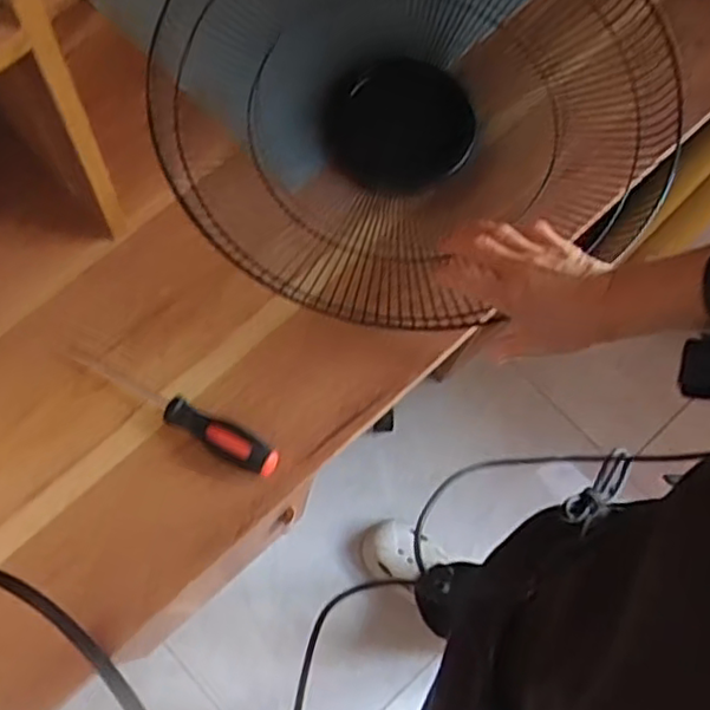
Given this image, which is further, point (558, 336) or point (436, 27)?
point (436, 27)

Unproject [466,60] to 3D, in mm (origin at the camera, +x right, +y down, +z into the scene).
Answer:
(100, -274, 748)

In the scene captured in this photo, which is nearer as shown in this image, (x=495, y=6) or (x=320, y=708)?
(x=495, y=6)

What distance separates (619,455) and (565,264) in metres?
0.152

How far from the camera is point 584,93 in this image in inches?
29.09

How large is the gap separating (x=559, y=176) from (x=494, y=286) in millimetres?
170

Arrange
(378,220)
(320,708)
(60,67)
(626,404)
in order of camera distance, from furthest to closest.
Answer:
(626,404) > (320,708) > (378,220) > (60,67)

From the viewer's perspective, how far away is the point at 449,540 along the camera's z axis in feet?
4.148

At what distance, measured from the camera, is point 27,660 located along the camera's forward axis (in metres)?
0.537

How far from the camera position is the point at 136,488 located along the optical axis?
59.3 cm

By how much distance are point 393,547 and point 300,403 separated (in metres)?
0.698

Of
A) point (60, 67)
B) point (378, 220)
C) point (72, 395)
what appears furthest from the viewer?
point (378, 220)

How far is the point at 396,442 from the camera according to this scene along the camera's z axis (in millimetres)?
1365

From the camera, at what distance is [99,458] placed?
1.942 ft

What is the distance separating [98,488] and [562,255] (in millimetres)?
402

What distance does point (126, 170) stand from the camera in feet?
2.264

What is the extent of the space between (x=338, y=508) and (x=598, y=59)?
78.4 cm

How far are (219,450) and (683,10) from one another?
0.637 meters

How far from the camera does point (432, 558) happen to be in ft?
4.055

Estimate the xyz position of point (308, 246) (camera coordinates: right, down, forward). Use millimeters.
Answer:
(-43, -92, 664)

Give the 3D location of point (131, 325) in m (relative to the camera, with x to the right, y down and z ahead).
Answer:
(-0.206, -0.025, 0.677)

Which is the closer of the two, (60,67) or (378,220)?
(60,67)

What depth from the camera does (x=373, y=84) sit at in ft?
2.396
